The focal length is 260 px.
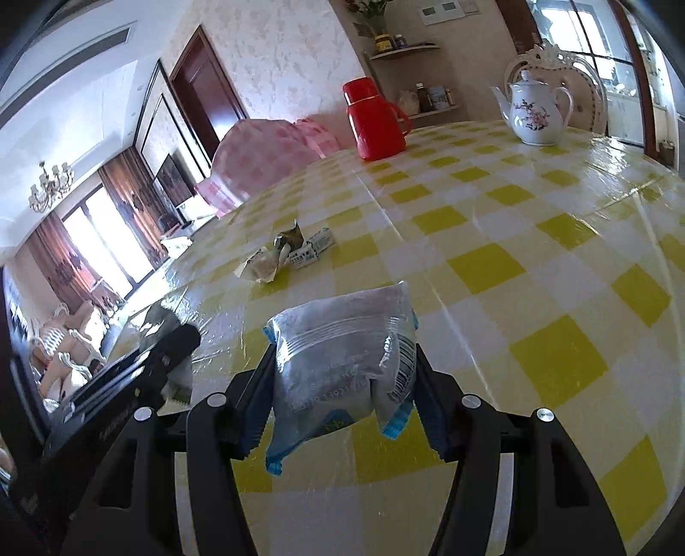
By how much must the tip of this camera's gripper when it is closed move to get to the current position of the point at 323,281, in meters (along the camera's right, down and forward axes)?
(-0.024, -0.040, 0.159)

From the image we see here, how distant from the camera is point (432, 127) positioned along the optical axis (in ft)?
2.691

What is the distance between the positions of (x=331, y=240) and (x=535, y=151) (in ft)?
1.467

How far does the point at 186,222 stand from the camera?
3845 mm

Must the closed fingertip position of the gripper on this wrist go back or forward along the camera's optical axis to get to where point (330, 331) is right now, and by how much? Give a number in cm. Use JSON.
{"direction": "back", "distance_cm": 2.4}

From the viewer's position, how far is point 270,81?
122.9 cm

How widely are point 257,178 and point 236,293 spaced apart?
3.389ft

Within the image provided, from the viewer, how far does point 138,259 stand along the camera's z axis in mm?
3970

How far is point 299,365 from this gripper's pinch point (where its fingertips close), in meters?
0.036

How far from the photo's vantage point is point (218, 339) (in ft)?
0.910

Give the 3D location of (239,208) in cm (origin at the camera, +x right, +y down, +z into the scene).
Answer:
(-36.8, -27.0, 85.6)

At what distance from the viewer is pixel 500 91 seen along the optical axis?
39.7 cm

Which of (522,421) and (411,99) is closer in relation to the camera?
(522,421)

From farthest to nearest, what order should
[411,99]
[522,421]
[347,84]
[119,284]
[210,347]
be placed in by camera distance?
[119,284] > [411,99] > [347,84] > [210,347] > [522,421]

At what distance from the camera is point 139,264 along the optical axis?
13.101ft

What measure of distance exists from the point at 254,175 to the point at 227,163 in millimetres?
167

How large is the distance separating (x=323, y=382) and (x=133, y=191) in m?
5.682

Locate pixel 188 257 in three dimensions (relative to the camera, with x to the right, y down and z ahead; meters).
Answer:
(-0.432, -0.075, 0.641)

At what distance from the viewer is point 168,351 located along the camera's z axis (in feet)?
0.404

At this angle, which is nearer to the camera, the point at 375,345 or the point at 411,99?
the point at 375,345

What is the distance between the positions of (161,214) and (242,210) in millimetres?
4835

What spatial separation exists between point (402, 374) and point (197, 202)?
3815 mm

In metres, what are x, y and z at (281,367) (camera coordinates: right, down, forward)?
(-0.025, 0.034, 0.101)

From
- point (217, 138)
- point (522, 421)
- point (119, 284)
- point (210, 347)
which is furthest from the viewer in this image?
point (119, 284)

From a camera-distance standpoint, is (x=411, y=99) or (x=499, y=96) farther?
(x=411, y=99)

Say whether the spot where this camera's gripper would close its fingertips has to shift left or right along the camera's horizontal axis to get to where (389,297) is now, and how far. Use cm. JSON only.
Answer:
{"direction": "right", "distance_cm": 1.9}

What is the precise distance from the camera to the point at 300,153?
1237 millimetres
